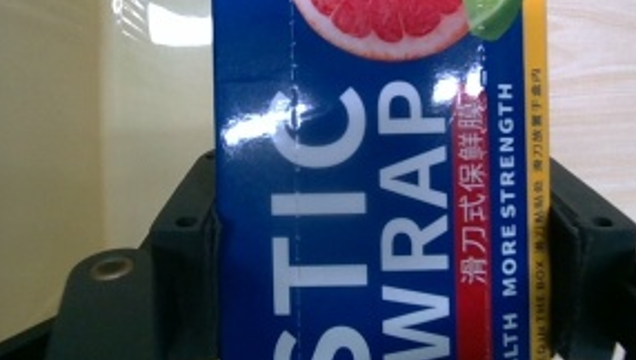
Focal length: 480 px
[request] How far does the camera sit from the point at (x=612, y=310)? No need to be exact. Answer in a sentence.
[reply] The distance from the camera to the point at (x=612, y=310) is 0.08 m.
[request] the point at (x=14, y=161) or the point at (x=270, y=43) nearer to camera
Answer in a sentence.
[reply] Between the point at (x=14, y=161) and the point at (x=270, y=43), the lens is nearest to the point at (x=270, y=43).
[request] How far is the point at (x=43, y=278) away from the point at (x=612, y=310)? No need to be exact. Answer in a sentence.
[reply] The straight-line distance between the point at (x=43, y=278) and the point at (x=612, y=310) is 0.21 m.
[request] How much distance separates the camera from the point at (x=552, y=38)? No need to be exact. Answer in a sentence.
[reply] The picture puts the point at (x=552, y=38) at a depth of 0.33 m.
[request] how far the point at (x=541, y=214) from the point at (x=552, y=38)
No need to be exact. Answer in a sentence.
[reply] Measured point to point, the point at (x=541, y=214) and the point at (x=552, y=38) are 0.30 m apart.
[request] How far from the camera would you say the point at (x=281, y=170) is? No need to be exact. Answer in a sentence.
[reply] The z-distance from the camera to the point at (x=281, y=170) is 0.08 m.
[request] Find the distance between the point at (x=541, y=214) and the camera. No need to be exact. Answer in a sentence.
[reply] The camera sees the point at (x=541, y=214) at a depth of 0.08 m.
